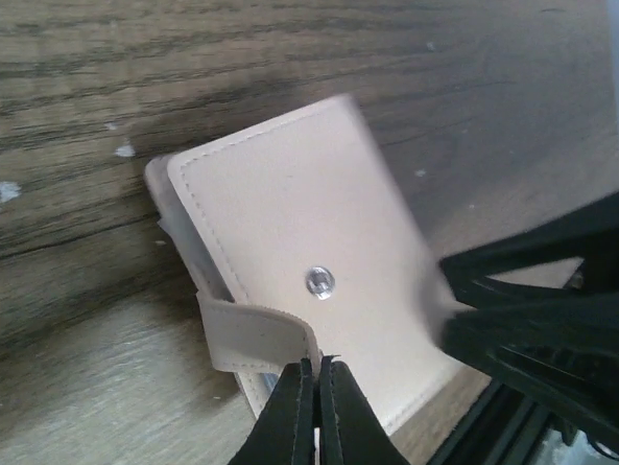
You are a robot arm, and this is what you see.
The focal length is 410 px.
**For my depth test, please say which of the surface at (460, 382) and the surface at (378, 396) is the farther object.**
the surface at (460, 382)

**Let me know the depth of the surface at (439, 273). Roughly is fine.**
151 millimetres

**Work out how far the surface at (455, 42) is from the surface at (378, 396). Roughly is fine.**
231 millimetres

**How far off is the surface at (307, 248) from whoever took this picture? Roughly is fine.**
126 millimetres

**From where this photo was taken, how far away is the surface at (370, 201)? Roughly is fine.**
141 millimetres

